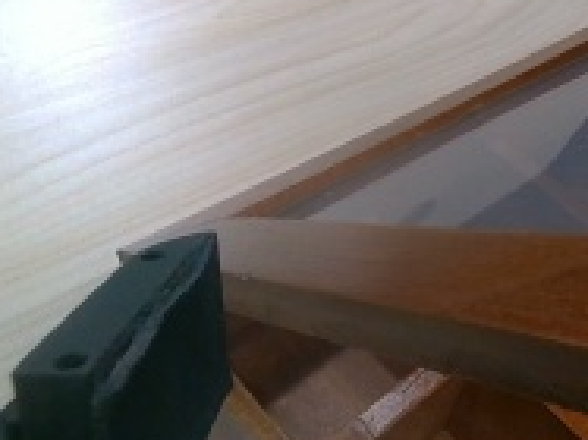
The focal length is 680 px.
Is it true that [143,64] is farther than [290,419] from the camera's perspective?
Yes

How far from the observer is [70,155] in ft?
0.93

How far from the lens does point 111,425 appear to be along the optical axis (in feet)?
0.23

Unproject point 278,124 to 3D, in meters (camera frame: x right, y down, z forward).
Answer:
(-0.006, -0.042, 0.308)

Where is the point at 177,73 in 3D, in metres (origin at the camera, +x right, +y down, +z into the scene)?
(-0.051, -0.067, 0.324)

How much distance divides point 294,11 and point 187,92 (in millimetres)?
90

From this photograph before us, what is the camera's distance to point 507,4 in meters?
0.40

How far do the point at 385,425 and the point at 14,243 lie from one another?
0.510 feet

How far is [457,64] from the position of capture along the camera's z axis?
355 millimetres

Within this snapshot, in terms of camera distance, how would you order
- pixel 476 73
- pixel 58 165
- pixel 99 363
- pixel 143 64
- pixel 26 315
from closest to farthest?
pixel 99 363 → pixel 26 315 → pixel 58 165 → pixel 143 64 → pixel 476 73

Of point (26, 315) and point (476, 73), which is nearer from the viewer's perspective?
point (26, 315)

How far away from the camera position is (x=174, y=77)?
1.059 ft

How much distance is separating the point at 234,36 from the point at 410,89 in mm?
92

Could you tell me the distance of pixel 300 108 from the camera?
316 mm

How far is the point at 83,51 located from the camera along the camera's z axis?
328mm

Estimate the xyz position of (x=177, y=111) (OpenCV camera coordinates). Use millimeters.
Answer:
(-49, -47, 307)

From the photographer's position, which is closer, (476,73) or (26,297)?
(26,297)

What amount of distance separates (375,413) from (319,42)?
23.6 centimetres

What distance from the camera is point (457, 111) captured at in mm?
242

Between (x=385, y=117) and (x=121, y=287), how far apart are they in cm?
25.0

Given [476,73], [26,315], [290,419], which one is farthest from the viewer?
[476,73]

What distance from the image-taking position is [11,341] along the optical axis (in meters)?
0.23

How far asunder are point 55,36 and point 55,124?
0.201 ft
